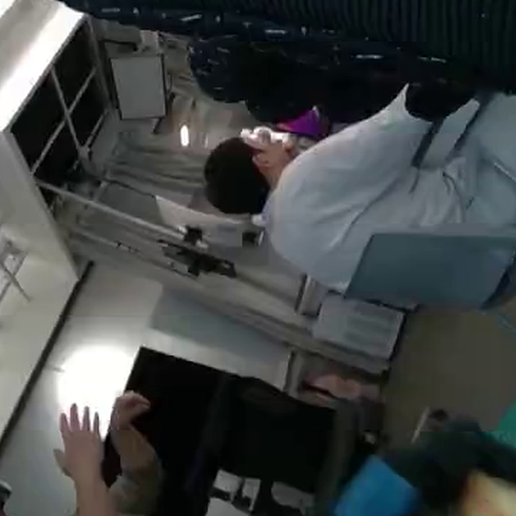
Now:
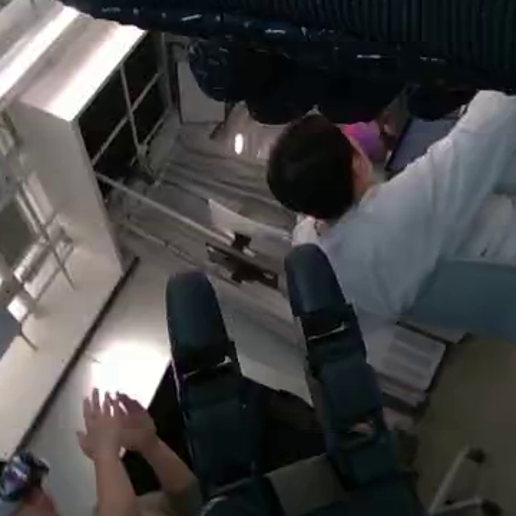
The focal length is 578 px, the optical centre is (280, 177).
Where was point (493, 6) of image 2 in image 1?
on the gripper
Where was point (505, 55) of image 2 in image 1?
on the gripper
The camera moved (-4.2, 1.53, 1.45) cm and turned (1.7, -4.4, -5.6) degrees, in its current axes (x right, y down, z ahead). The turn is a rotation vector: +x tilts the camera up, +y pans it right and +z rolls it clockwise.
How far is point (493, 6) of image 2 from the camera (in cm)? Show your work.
Match in image 1: it moves with the camera, so can't triangulate
Depth ≈ 6.6 cm
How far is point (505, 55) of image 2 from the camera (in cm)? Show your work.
Match in image 1: it moves with the camera, so can't triangulate
Depth ≈ 6.8 cm
